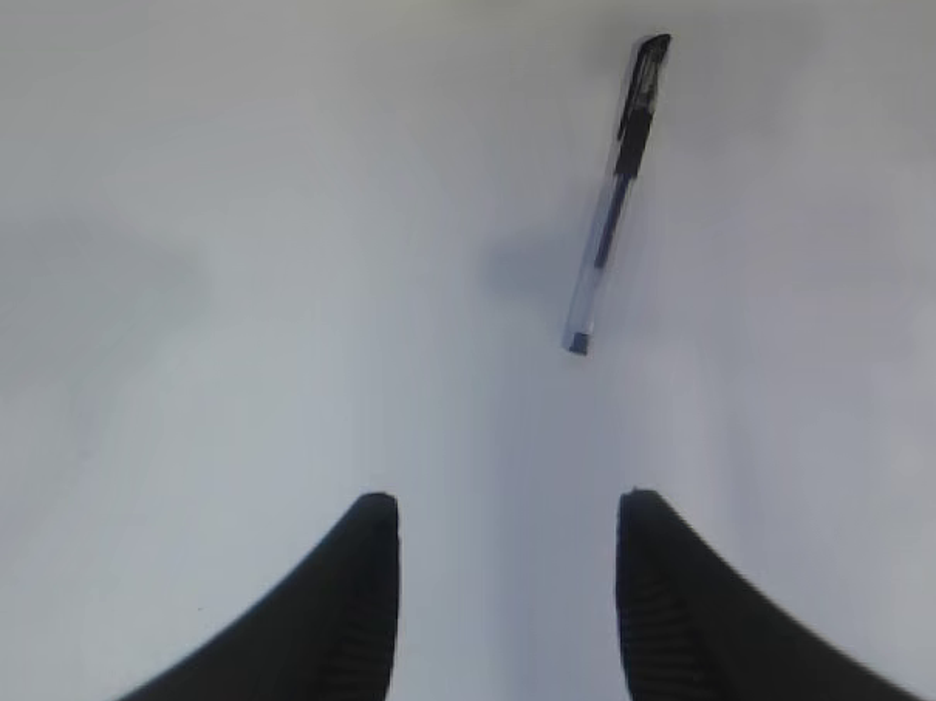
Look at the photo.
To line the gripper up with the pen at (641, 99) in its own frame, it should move 61 mm to the right and 53 mm up.
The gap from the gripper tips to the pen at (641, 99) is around 270 mm.
